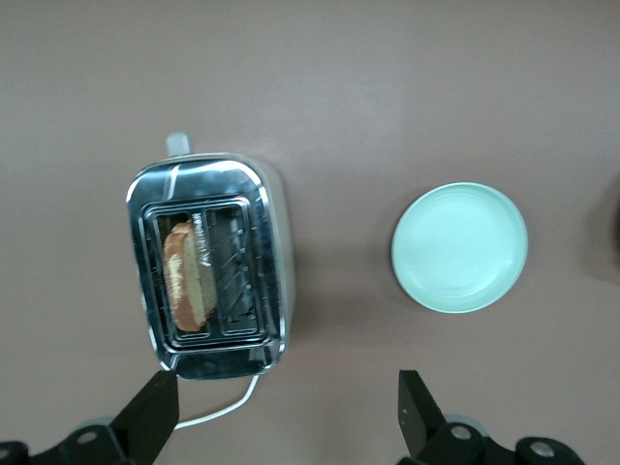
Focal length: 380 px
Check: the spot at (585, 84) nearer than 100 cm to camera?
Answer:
Yes.
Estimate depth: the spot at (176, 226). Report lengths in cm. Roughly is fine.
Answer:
39 cm.
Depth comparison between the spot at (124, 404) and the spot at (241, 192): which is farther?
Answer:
The spot at (124, 404).
